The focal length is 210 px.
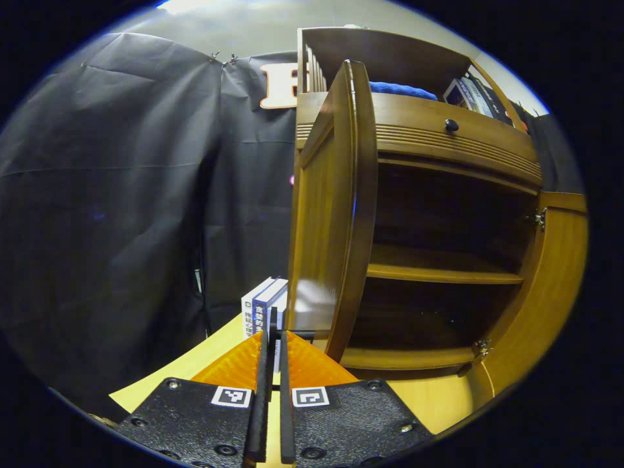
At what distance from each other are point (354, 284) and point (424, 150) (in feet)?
0.548

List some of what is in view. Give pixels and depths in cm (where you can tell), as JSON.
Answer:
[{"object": "blue cloth", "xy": [402, 89]}, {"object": "bench", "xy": [201, 356], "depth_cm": 22.5}, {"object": "dark knob", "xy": [451, 123]}]

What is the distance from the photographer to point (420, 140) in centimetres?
16.9

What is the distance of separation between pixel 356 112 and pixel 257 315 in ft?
0.756

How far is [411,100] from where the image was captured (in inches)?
6.50

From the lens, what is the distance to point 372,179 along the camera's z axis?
9.1 centimetres

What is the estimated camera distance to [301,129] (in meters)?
0.186

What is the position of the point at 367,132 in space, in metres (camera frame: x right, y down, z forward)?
(0.028, -0.054, 0.086)

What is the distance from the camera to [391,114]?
0.558ft

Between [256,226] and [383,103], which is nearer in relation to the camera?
[383,103]

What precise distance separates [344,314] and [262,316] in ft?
0.461

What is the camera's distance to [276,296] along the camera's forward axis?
0.773 feet

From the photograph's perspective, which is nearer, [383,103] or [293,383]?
[293,383]

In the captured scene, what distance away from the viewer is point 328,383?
6.7 centimetres

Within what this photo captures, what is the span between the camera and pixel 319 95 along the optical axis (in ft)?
0.593

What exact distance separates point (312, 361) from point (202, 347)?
0.268 metres

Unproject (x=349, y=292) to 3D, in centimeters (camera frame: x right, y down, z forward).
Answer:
(2.0, 3.4, 10.2)
